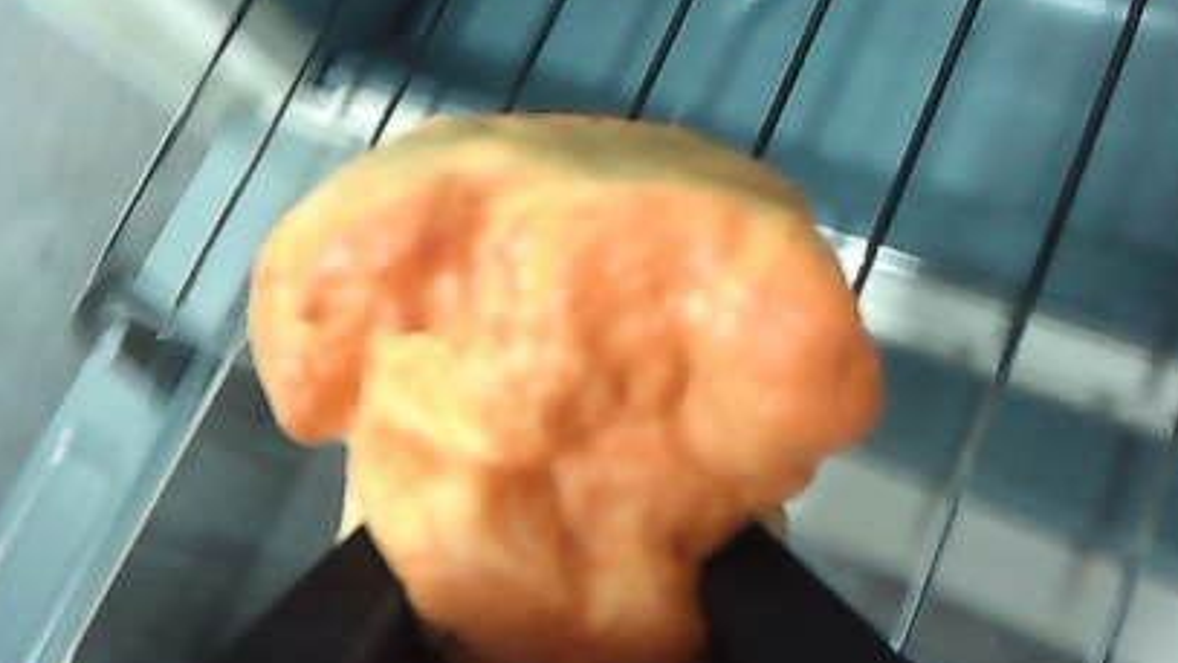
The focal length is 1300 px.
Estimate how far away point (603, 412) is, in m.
0.088
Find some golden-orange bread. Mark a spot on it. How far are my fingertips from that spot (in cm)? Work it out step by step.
Where the fingertips would meet: at (560, 506), depth ≈ 12.3 cm
Golden-orange bread: at (574, 328), depth ≈ 8.7 cm
Forward = object depth - fingertip depth = 8.7 - 12.3 = -3.6 cm
Right of the fingertips ≈ 0.1 cm
Down from the fingertips ≈ -2.1 cm
Straight-line distance = √(forward² + right² + down²) = √((-3.6)² + 0.1² + (-2.1)²) = 4.2 cm
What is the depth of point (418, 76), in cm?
28.3
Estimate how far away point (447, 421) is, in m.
0.088
